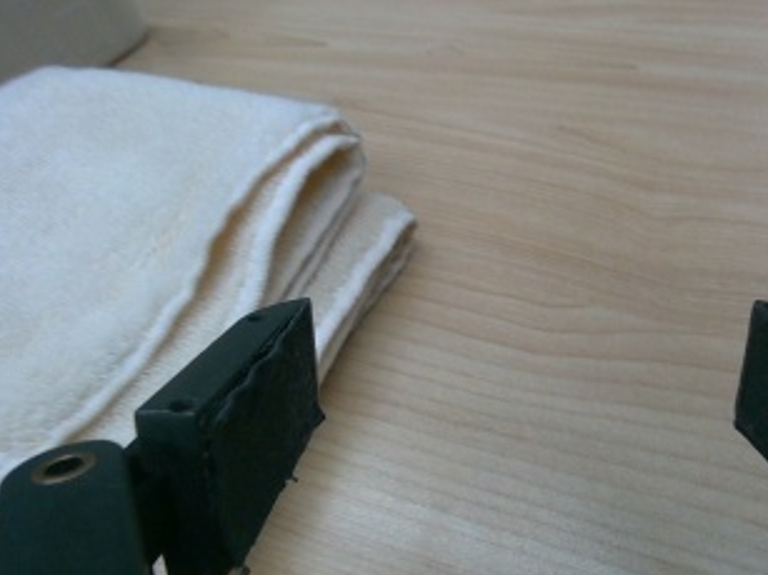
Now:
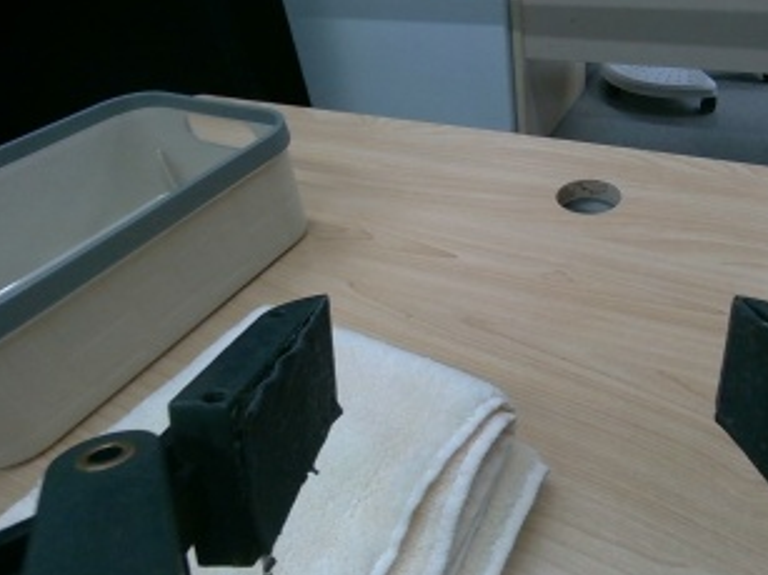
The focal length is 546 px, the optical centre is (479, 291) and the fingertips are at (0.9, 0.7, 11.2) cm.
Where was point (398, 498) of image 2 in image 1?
[199, 236]
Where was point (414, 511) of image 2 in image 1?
[214, 243]
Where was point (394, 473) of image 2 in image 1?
[196, 212]
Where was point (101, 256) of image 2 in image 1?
out of view
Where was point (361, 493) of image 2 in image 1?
[156, 242]
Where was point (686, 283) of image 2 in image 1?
[594, 44]
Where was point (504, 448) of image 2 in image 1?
[346, 183]
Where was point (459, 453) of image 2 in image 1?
[275, 174]
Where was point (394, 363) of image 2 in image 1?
[202, 97]
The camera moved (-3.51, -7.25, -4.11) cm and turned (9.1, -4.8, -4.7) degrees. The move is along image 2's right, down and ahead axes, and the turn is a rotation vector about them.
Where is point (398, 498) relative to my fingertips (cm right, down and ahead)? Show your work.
Match in image 1: (199, 236)
Lens distortion: small
Corrected for the turn = (199, 236) rotated by (-9.1, 4.8, 4.7) degrees = (258, 303)
Shift in y = 303 - 498 = -195 px
Pixels from centre = 303 - 291 = 12 px
Depth = (focal length * move down - pixels from centre * move ahead) / shift = (546 * (-7.25) - 12 * (-4.11)) / (-195) = (-3958.5 - (-49.32)) / (-195) = -3909.18 / (-195) = 20.0 cm
Right of the camera = (x - centre x) * depth / focal length = (398 - 479) * 20.0 / 546 = -3.0 cm
Down from the camera = (y - centre y) * depth / focal length = (498 - 291) * 20.0 / 546 = 7.6 cm
Offset = (right, down, depth) - fingertips = (-3.0, 7.6, 20.0) - (0.9, 0.7, 11.2) = (-3.9, 6.9, 8.8) cm
Between the fingers? no
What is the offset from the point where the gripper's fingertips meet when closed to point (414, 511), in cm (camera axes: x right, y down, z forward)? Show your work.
Match in image 1: (214, 243)
Lens distortion: small
Corrected for the turn = (214, 243) rotated by (-9.1, 4.8, 4.7) degrees = (271, 311)
Shift in y = 311 - 511 = -200 px
Pixels from centre = 311 - 291 = 20 px
Depth = (focal length * move down - pixels from centre * move ahead) / shift = (546 * (-7.25) - 20 * (-4.11)) / (-200) = (-3958.5 - (-82.2)) / (-200) = -3876.3 / (-200) = 19.4 cm
Right of the camera = (x - centre x) * depth / focal length = (414 - 479) * 19.4 / 546 = -2.3 cm
Down from the camera = (y - centre y) * depth / focal length = (511 - 291) * 19.4 / 546 = 7.8 cm
Offset = (right, down, depth) - fingertips = (-2.3, 7.8, 19.4) - (0.9, 0.7, 11.2) = (-3.2, 7.1, 8.2) cm
Between the fingers? no
